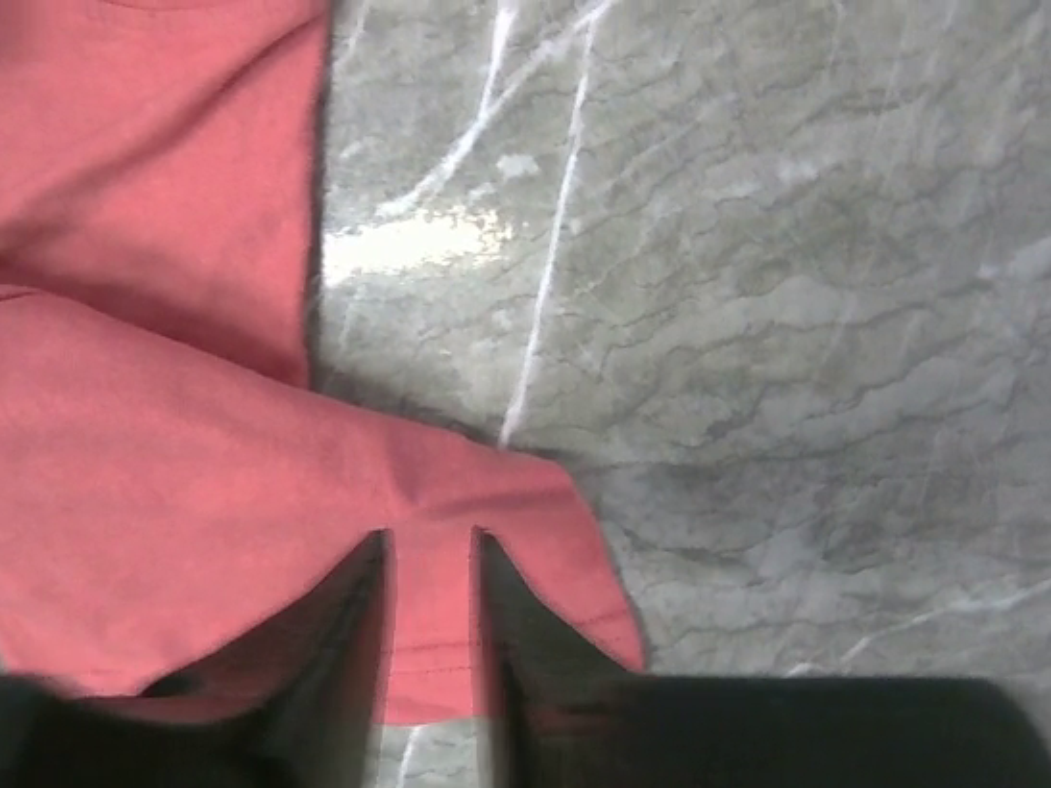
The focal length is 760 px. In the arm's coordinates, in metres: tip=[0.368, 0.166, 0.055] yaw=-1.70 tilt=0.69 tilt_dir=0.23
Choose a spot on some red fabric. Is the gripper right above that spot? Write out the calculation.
Red fabric: at (102, 456)
Going straight down, the gripper lands at: (470, 508)
Offset right in the image ≈ -0.081 m
Offset up in the image ≈ 0.013 m
Image right, in the arm's axes = (cos(yaw), sin(yaw)) = (cos(-1.70), sin(-1.70)) = (-0.129, -0.992)
Image up, in the arm's axes = (-sin(yaw), cos(yaw)) = (0.992, -0.129)
Move = offset right · image right + offset up · image up = -0.081 · (-0.129, -0.992) + 0.013 · (0.992, -0.129) = (0.023, 0.079) m
New position = tip + move = (0.368, 0.166) + (0.023, 0.079) = (0.391, 0.245) m
Length of the move = √(0.023² + 0.079²) = 0.082 m
Lined up (within 0.02 m)? 0.082 ≥ 0.02, so no
